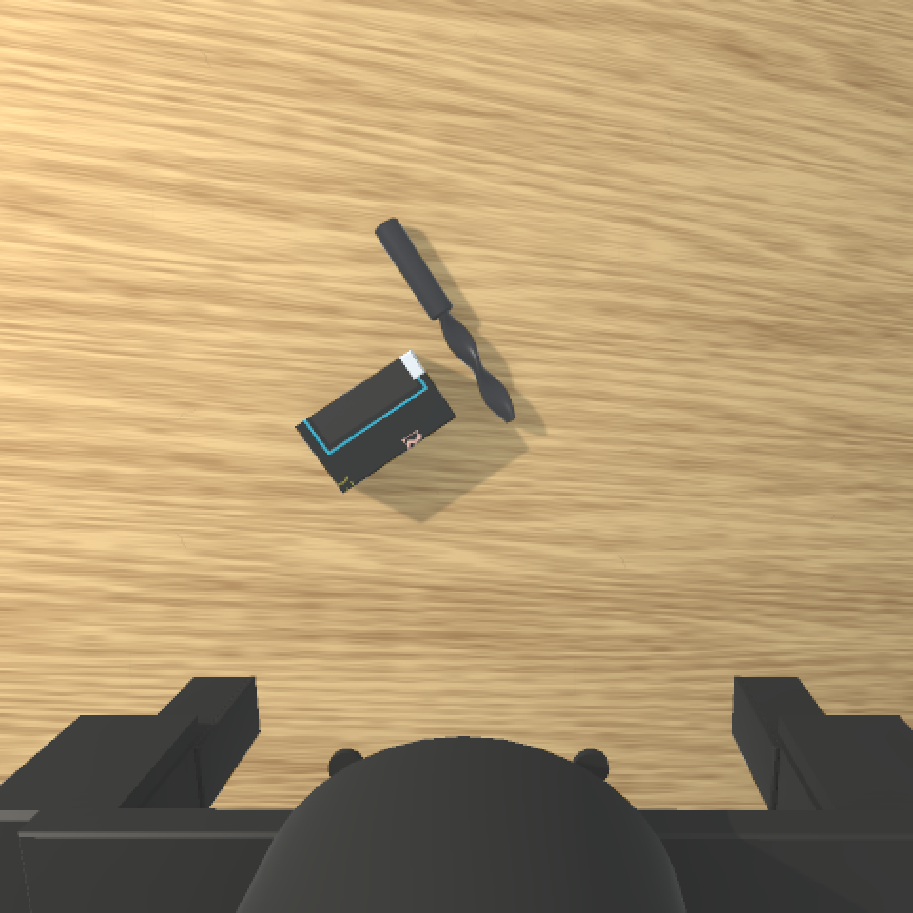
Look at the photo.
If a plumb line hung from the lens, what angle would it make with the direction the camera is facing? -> About 8 degrees
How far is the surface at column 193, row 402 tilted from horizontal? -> About 0 degrees
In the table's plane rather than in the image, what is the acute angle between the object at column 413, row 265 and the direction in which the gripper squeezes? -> About 58 degrees
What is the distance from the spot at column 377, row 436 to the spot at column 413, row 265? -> About 0.07 m
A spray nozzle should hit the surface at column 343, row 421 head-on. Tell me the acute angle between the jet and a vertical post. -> About 0 degrees
